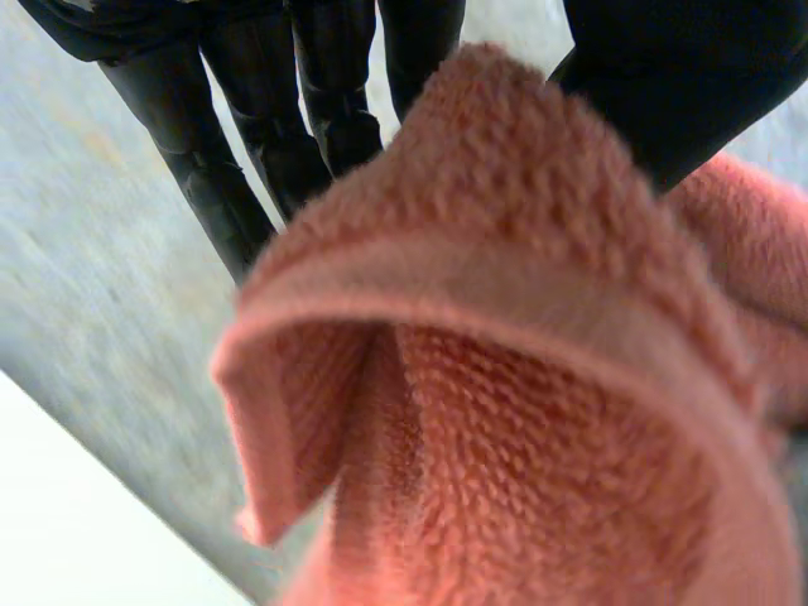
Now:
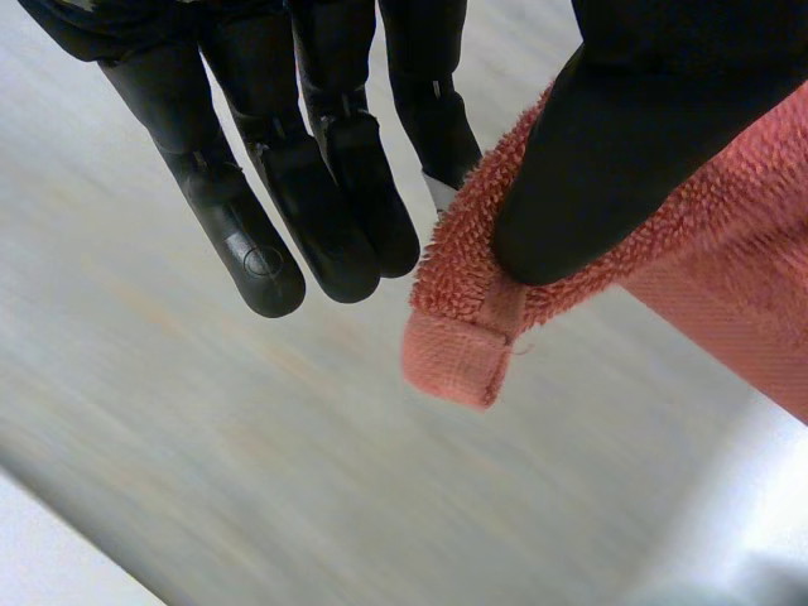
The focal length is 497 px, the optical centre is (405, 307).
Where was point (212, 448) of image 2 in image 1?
[159, 309]
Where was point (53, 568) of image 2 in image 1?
out of view
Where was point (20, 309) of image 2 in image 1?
out of view
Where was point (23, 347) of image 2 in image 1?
out of view
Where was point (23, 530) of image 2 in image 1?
out of view
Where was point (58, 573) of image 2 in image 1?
out of view
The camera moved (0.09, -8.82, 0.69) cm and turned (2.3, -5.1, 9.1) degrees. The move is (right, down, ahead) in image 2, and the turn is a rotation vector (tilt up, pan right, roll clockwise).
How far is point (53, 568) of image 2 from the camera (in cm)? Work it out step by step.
In image 1: out of view, so can't triangulate
Estimated depth ≈ 49.7 cm
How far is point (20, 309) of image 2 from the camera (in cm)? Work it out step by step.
In image 1: out of view, so can't triangulate
Estimated depth ≈ 52.1 cm
